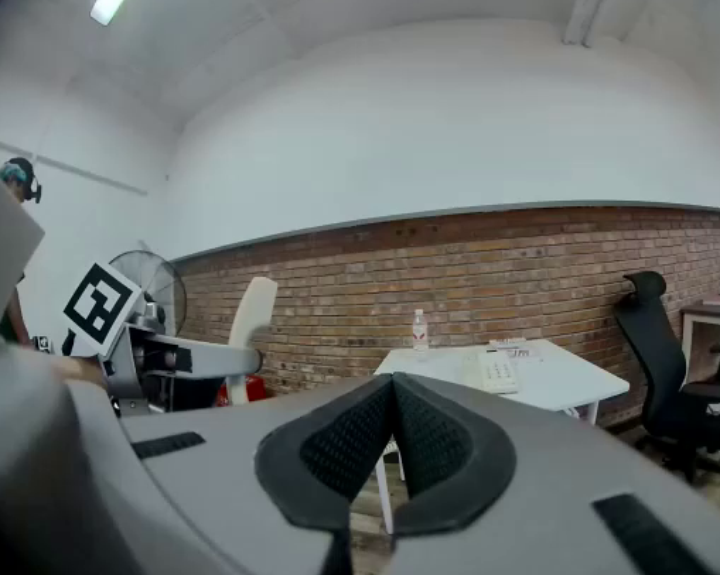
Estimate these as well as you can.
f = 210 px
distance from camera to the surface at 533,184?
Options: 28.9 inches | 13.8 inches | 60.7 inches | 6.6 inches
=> 28.9 inches
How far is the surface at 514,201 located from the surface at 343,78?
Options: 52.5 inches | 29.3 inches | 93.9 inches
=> 52.5 inches
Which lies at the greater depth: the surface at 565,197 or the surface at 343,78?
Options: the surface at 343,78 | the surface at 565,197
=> the surface at 343,78
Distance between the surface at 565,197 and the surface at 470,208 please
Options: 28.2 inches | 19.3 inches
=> 19.3 inches
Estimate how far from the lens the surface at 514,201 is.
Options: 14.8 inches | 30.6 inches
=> 30.6 inches
